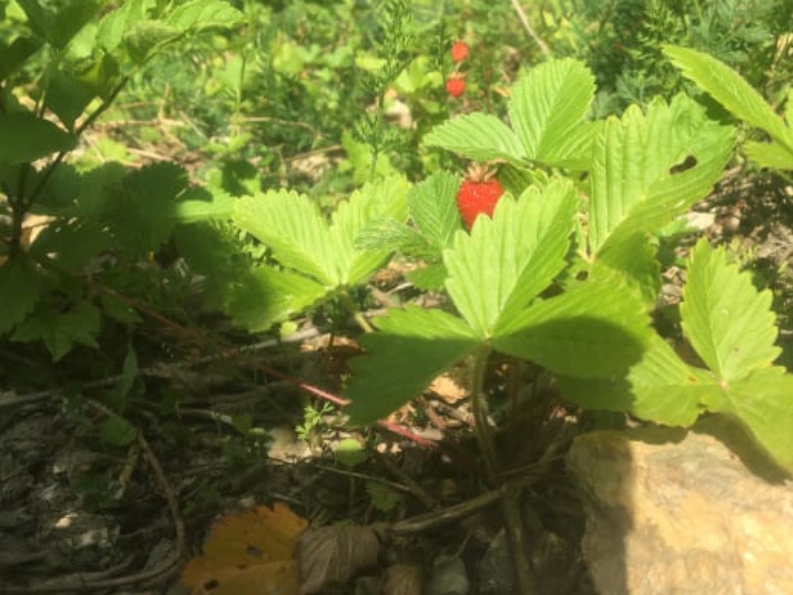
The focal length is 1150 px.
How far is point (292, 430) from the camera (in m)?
0.353
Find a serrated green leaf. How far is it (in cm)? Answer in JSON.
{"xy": [582, 328], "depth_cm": 25.5}
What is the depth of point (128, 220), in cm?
35.5
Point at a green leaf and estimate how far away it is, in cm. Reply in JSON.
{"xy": [746, 359], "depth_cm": 27.3}
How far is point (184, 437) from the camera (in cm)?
34.6
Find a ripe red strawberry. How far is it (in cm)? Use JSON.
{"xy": [477, 193], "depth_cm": 31.5}
